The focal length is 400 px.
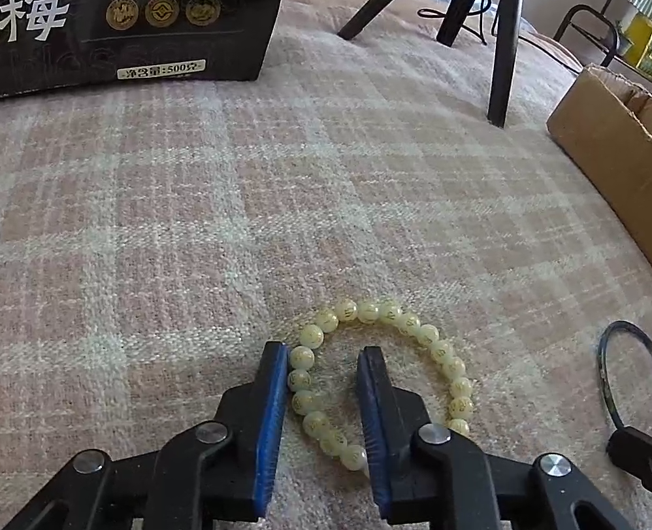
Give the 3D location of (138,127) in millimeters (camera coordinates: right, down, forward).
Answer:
(-84, -62, 159)

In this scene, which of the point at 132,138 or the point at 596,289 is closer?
the point at 132,138

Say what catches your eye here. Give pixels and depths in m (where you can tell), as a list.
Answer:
- pale yellow bead bracelet (409, 327)
- metal rack (615, 42): 1.222 m
- plaid blanket (121, 235): 0.127 m

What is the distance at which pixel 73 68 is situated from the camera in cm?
15.4

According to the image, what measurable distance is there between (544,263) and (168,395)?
0.170 metres

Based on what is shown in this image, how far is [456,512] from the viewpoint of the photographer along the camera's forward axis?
56 mm

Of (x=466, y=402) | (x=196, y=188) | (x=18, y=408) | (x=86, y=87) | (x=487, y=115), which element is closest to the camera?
(x=18, y=408)

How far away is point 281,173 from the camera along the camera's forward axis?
0.163m

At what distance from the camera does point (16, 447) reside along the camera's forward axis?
7.8 cm

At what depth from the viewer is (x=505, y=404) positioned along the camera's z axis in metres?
0.126

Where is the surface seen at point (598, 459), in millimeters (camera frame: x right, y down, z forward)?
(108, 78, 119)

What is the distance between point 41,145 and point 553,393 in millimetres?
237

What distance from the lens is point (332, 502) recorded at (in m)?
0.096

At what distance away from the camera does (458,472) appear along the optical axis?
65 mm

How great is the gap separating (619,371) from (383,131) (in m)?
0.169

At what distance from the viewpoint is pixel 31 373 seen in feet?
0.300

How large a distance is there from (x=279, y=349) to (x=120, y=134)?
0.394ft

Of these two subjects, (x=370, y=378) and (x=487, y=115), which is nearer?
(x=370, y=378)
